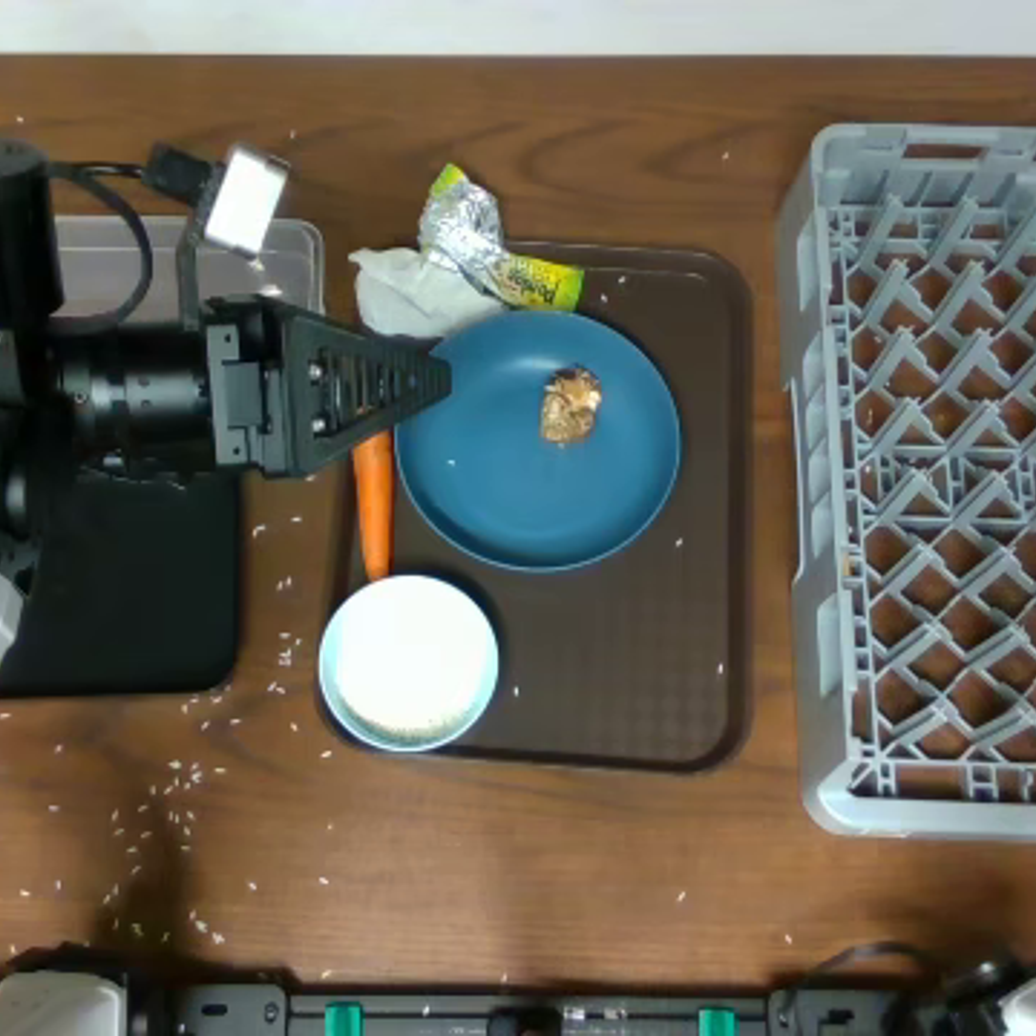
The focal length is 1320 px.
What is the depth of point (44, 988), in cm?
66.0
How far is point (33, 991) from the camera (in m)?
0.653
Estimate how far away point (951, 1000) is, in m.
0.725
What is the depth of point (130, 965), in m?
0.710
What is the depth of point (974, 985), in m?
0.713
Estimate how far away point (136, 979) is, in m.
0.700
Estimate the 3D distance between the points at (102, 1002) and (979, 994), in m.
0.465
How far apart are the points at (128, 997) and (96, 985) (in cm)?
2.0
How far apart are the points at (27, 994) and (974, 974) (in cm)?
49.8
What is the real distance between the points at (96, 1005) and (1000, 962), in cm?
47.8
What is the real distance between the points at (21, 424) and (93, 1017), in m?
0.330
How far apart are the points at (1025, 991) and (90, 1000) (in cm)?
47.3
